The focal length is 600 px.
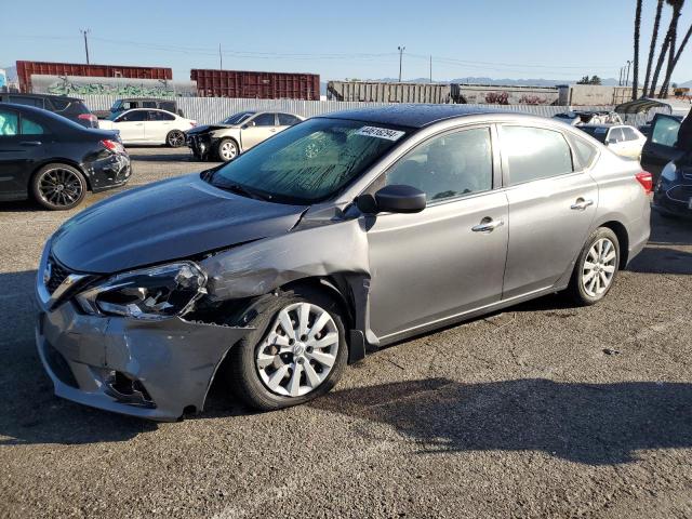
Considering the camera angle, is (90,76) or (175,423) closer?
(175,423)

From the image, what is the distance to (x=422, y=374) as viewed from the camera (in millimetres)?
3793

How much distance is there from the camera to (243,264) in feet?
9.90

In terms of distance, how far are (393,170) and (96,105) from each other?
29.0 meters

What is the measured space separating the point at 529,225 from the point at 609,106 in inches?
1692

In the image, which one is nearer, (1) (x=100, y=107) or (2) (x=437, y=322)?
(2) (x=437, y=322)

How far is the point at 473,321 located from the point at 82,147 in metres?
6.37

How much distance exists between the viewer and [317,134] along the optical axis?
4.32m

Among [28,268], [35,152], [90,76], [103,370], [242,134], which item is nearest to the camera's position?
[103,370]

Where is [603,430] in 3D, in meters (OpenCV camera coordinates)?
(1.38, 0.92, 3.21)

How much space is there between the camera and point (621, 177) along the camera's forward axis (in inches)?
199

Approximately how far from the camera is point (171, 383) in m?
2.88

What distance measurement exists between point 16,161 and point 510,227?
6848 mm

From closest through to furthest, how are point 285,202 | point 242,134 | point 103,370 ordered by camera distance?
point 103,370 → point 285,202 → point 242,134

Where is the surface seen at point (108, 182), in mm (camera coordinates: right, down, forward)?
(-3453, -1125, 8719)

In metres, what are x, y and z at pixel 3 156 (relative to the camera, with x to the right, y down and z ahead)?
(-4.52, -1.36, 7.92)

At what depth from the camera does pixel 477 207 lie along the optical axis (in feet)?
12.9

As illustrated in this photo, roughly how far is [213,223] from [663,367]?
3077mm

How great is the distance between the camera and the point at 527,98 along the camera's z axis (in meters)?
41.2

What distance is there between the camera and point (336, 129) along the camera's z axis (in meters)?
4.25

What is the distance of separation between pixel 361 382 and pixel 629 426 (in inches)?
59.8

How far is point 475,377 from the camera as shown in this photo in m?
3.77

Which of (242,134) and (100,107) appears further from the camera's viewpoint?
(100,107)
